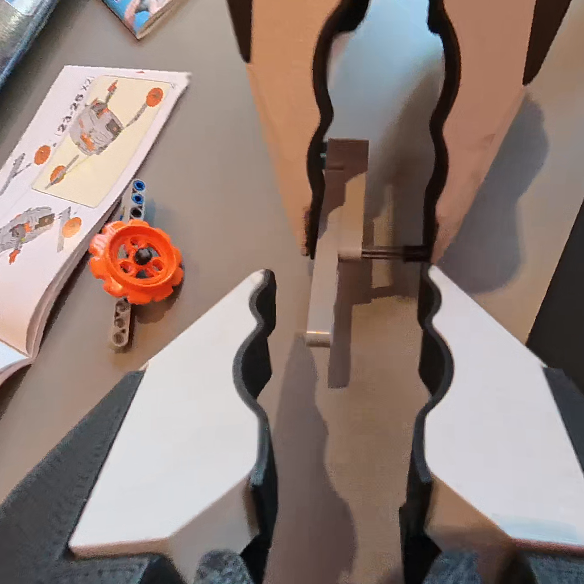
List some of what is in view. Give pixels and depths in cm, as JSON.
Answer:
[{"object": "black axle", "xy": [397, 253], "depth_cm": 15.6}, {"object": "grey beam assembly", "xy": [338, 222], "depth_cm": 16.4}]

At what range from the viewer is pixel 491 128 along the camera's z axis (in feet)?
0.432

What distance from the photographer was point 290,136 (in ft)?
0.476

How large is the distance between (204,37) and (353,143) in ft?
0.559

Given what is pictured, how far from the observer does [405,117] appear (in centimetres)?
20.7

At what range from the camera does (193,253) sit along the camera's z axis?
0.236m

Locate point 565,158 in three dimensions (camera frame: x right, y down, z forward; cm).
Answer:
(10.5, -5.1, 16.4)

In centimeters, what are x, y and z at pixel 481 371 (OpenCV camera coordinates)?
(3.9, 1.6, 8.7)

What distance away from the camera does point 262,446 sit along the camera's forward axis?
77 millimetres

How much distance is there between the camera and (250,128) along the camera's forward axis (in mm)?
250

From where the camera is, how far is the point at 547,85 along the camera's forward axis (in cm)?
17.9

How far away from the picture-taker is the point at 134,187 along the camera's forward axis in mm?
251
